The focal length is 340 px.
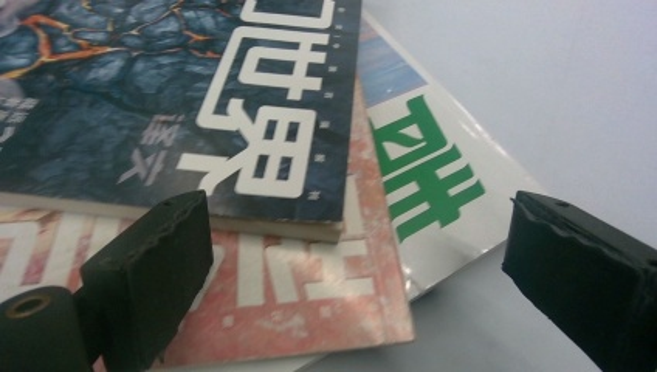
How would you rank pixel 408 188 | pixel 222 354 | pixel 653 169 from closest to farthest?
pixel 222 354, pixel 408 188, pixel 653 169

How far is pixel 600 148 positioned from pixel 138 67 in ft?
0.695

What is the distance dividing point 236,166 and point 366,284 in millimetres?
56

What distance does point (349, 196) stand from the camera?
0.116m

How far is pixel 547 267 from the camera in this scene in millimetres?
74

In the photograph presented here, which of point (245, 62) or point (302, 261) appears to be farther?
point (245, 62)

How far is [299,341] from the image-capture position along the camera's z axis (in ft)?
0.304

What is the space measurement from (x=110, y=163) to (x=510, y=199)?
141mm

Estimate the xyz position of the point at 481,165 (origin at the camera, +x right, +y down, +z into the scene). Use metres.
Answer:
(0.061, -0.008, 0.133)

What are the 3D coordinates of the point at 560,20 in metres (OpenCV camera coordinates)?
(0.150, -0.106, 0.216)

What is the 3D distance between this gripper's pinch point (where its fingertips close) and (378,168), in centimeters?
2.0

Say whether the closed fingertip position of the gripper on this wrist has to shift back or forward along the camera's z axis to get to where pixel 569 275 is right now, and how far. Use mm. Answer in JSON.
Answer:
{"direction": "back", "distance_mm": 43}

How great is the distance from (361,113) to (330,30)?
45mm

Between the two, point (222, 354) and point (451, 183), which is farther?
point (451, 183)

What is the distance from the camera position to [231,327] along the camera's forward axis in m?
0.094

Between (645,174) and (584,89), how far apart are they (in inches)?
2.20

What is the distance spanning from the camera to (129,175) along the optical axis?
4.15 inches

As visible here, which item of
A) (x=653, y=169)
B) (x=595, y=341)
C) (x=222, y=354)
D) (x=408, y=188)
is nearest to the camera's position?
(x=595, y=341)

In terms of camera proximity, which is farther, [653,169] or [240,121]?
[653,169]

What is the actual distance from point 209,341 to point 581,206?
0.510 feet

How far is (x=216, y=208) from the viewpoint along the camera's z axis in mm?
102

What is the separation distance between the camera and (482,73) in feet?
0.612

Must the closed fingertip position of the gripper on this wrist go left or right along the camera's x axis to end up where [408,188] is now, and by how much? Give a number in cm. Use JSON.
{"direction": "right", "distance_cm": 2.1}

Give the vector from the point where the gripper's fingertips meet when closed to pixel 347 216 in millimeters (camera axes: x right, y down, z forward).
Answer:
(-2, 4, 0)

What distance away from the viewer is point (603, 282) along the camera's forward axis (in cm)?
6.3

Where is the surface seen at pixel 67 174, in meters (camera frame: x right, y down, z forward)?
(-0.084, -0.004, 0.107)

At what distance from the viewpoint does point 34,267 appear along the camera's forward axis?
0.099 m
